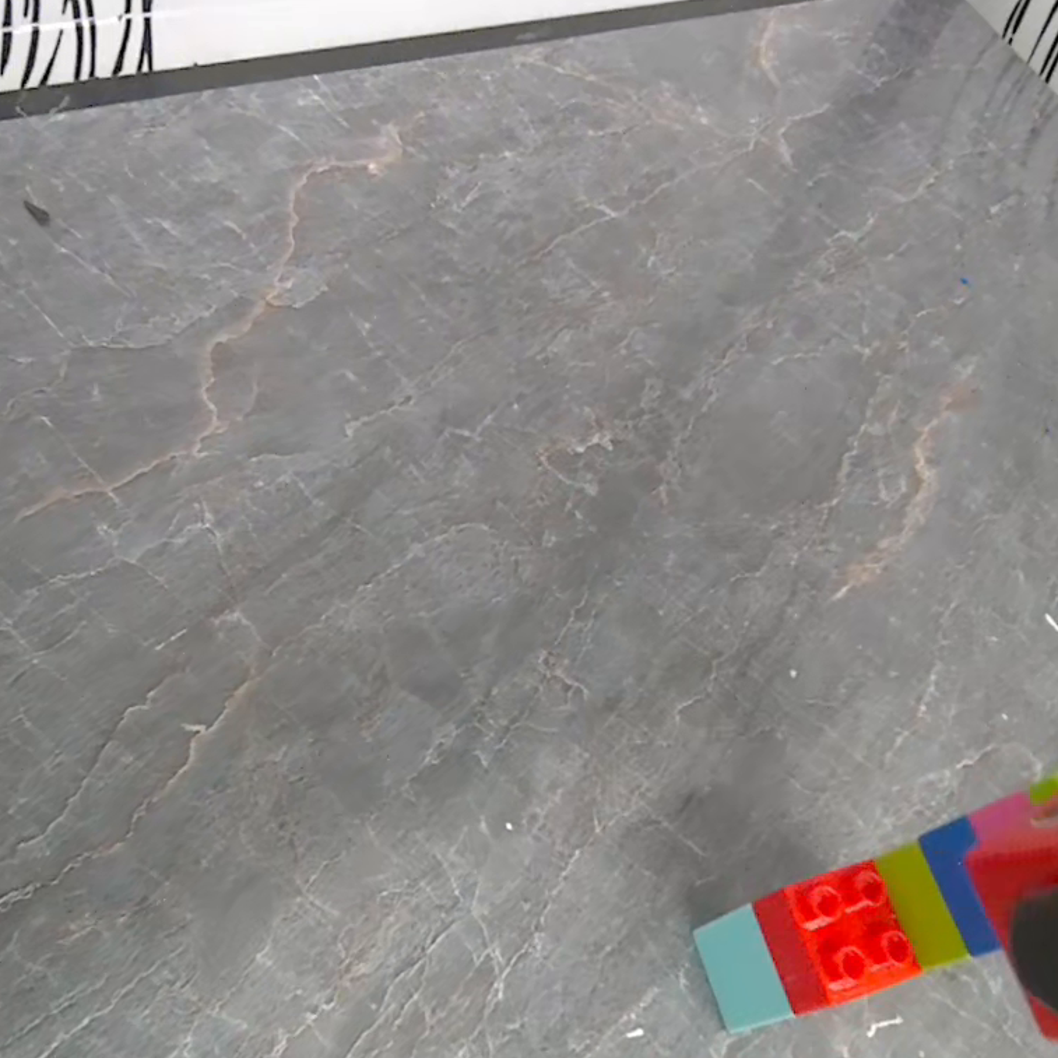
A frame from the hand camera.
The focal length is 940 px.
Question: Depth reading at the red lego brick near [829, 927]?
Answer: About 26.3 centimeters

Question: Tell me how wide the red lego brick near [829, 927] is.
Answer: About 3.6 centimeters

